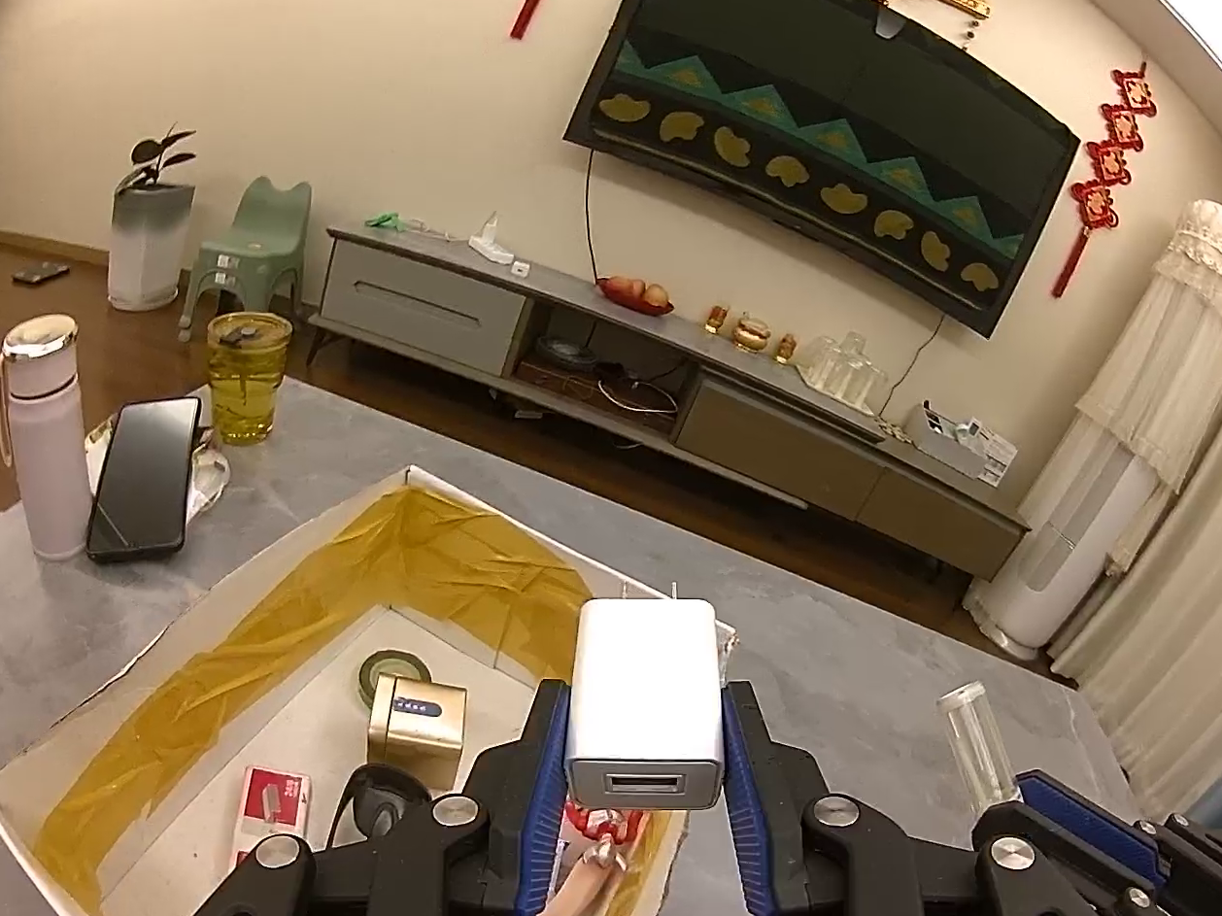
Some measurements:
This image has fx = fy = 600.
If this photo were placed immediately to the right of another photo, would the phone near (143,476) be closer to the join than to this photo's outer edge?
yes
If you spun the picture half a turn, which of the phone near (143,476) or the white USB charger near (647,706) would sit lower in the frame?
the phone
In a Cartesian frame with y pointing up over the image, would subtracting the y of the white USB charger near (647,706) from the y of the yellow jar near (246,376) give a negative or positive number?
positive
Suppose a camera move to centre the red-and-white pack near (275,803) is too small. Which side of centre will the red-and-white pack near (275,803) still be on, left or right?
left
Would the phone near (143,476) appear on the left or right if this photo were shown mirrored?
right
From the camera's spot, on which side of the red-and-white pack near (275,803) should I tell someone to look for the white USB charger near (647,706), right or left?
right
